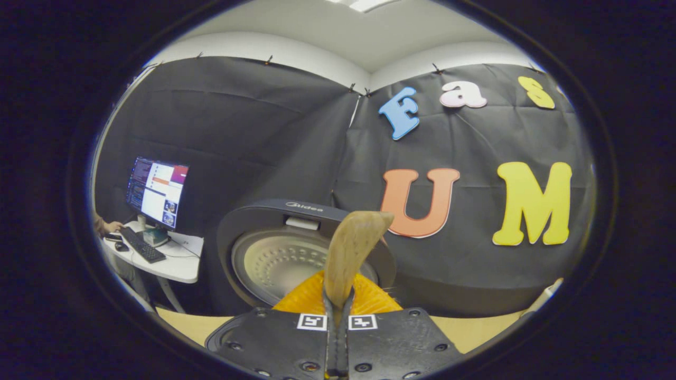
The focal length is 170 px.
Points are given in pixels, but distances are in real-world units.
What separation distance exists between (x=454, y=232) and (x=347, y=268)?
586mm

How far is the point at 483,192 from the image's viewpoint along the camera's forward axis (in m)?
0.446

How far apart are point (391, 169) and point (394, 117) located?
0.376 m

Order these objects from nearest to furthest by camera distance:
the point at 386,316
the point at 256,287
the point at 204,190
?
the point at 386,316
the point at 256,287
the point at 204,190

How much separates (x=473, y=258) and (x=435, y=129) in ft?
2.083

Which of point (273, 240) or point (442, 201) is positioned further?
point (442, 201)

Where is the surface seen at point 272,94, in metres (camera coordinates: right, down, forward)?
(-0.358, -0.710, 0.743)

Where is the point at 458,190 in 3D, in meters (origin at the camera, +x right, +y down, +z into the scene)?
(0.454, -0.063, 0.527)

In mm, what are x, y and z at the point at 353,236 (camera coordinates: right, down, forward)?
(10, 20, 96)

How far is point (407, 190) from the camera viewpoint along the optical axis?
0.699 meters

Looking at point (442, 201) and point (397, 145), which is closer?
point (442, 201)

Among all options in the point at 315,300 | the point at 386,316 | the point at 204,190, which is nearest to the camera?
the point at 386,316

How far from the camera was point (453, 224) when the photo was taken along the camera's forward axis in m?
0.515

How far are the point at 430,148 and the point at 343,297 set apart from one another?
77.3cm

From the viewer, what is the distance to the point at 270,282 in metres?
0.214

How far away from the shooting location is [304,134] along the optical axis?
0.883m

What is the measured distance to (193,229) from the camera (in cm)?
69.5

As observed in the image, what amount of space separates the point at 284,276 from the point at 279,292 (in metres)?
0.042

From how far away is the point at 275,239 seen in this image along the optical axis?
18.3 cm

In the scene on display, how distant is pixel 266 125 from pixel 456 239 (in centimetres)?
103.0

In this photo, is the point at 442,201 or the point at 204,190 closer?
the point at 442,201

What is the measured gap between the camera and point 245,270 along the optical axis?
20.2cm

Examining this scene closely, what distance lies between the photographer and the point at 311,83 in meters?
0.842
